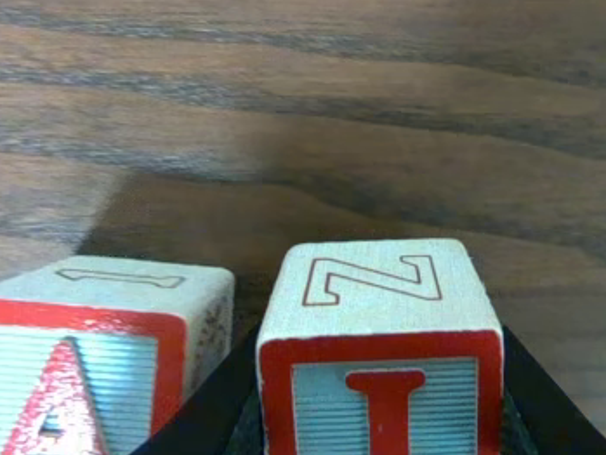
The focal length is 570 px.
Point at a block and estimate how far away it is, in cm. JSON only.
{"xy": [379, 337], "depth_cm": 6.8}
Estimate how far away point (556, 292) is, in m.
0.104
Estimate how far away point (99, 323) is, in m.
0.076
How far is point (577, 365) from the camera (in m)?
0.105
